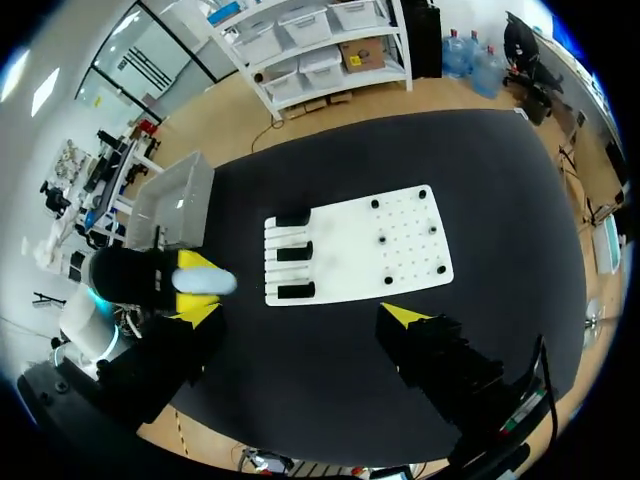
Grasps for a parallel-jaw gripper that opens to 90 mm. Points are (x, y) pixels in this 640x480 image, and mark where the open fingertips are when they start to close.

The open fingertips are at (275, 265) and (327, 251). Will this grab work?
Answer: Yes

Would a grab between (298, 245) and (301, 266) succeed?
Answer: Yes

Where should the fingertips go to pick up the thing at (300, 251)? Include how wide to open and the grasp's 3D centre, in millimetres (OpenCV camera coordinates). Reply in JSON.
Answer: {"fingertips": [[299, 243], [300, 268]], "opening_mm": 40, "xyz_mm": [-13, 35, 332]}

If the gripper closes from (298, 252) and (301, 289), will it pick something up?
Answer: No

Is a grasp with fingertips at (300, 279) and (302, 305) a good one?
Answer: Yes

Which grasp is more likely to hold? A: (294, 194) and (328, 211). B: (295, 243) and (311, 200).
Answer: B

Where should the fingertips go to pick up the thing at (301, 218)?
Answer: [[277, 230], [323, 218]]

